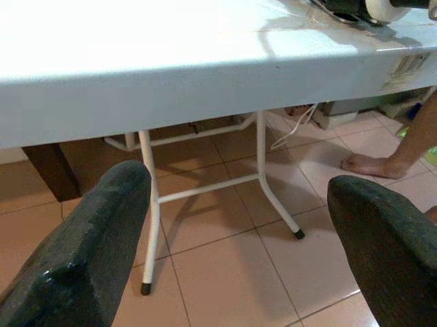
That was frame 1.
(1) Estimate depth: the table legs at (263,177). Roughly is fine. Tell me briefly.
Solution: About 35 inches.
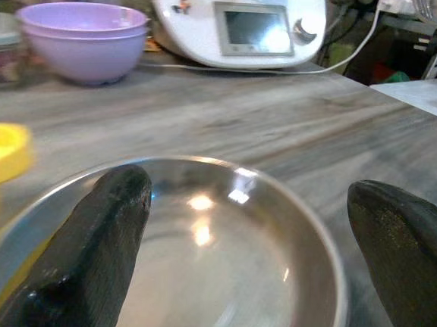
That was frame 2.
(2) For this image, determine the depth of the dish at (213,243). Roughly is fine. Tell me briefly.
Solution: Roughly 7 inches.
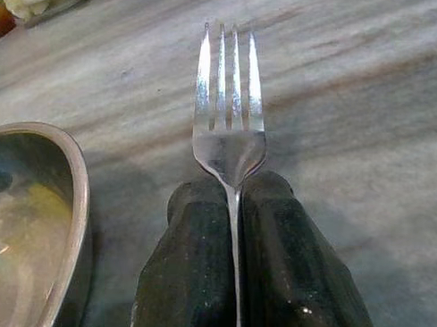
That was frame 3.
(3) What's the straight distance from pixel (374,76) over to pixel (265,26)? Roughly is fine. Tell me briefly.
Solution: Close to 3 inches.
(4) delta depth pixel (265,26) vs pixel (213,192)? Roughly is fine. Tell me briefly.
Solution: About 4 inches.
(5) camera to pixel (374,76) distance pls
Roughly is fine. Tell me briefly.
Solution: Close to 5 inches.
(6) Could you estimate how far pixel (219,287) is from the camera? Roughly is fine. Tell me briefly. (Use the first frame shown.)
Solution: 32 inches, roughly.
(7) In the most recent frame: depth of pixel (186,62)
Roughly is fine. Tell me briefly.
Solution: About 8 inches from the camera.
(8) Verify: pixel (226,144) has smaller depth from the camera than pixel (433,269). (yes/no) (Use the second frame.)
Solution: No.
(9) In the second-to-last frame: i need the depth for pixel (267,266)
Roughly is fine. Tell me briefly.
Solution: Estimated at 7 inches.
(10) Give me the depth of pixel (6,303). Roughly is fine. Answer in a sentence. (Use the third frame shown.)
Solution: That's 5 inches.
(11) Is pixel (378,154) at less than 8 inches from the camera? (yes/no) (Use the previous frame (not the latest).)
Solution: No.
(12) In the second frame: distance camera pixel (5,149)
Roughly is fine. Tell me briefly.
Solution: 7 inches from the camera.
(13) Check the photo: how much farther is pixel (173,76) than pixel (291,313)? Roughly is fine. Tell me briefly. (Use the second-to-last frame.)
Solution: Something like 12 inches.
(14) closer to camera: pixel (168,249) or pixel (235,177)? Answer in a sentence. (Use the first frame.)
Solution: Pixel (168,249) is the nearer one.
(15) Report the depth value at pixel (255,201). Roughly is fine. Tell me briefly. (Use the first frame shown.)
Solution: Roughly 39 inches from the viewpoint.
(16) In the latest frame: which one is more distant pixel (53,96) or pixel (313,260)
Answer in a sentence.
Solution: Pixel (53,96) is more distant.
